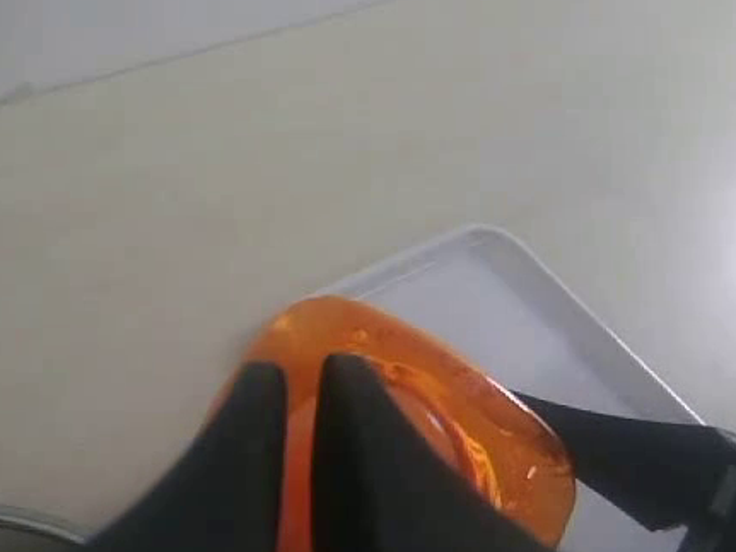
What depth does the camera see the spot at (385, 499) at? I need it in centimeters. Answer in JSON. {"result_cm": 7.9}
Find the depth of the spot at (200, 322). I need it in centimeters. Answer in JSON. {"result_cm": 43.4}
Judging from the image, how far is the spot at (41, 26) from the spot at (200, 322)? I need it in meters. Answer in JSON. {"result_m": 0.204}
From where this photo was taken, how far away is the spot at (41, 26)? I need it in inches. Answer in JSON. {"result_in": 18.8}
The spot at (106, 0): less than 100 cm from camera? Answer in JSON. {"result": true}
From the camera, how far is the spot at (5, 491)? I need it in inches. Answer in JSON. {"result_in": 13.9}
